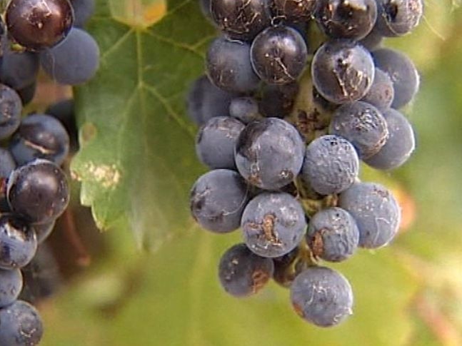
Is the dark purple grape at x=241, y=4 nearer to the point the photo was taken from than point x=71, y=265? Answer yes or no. Yes
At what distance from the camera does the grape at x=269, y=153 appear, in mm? Roughly 276 mm from the viewpoint.
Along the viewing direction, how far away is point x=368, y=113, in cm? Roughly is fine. It's 29 cm away.
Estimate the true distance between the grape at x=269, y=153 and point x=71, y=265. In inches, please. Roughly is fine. approx 4 in
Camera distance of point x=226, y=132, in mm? Close to 291 mm.
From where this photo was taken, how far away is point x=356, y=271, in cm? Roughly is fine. 38 cm, roughly.
